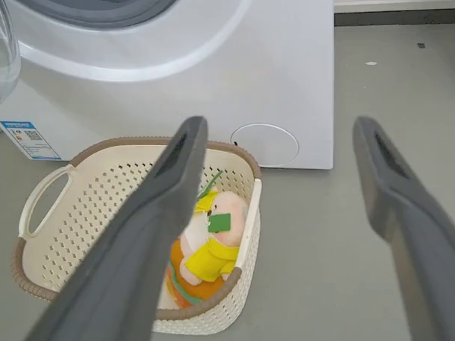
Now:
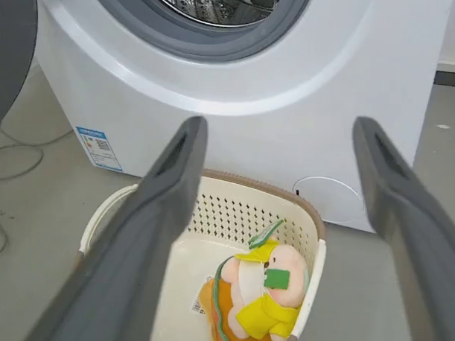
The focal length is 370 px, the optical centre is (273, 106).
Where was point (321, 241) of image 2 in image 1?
[256, 180]
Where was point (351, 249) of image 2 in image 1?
[290, 186]
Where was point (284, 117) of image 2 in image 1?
[204, 70]
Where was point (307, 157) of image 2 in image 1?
[236, 107]
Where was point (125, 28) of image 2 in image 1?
[26, 6]
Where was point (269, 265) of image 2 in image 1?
[211, 212]
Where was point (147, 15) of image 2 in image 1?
out of view
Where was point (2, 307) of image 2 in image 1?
out of view
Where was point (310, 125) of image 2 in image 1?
[231, 74]
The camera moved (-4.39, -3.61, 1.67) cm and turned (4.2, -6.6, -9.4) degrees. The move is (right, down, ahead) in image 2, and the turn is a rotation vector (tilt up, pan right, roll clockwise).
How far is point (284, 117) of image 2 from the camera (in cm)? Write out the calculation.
Match in image 1: (204, 70)
Lens distortion: small
With the camera's turn undone = (204, 70) rotated by (-4.2, 6.6, 9.4) degrees = (252, 90)
Disparity in x = 252 − 284 = -32 px
Pixels from centre = 252 − 273 = -21 px
Depth = (focal length × move right − pixels from centre × move ahead) / disparity = (370 × (-4.39) − (-21) × 1.67) / (-32) = (-1624.3 − (-35.07)) / (-32) = -1589.23 / (-32) = 49.7 cm
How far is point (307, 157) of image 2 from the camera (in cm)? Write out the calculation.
Match in image 1: (236, 107)
Lens distortion: small
With the camera's turn undone = (236, 107) rotated by (-4.2, 6.6, 9.4) degrees = (277, 131)
Disparity in x = 277 − 307 = -30 px
Pixels from centre = 277 − 273 = 4 px
Depth = (focal length × move right − pixels from centre × move ahead) / disparity = (370 × (-4.39) − 4 × 1.67) / (-30) = (-1624.3 − 6.68) / (-30) = -1630.98 / (-30) = 54.4 cm
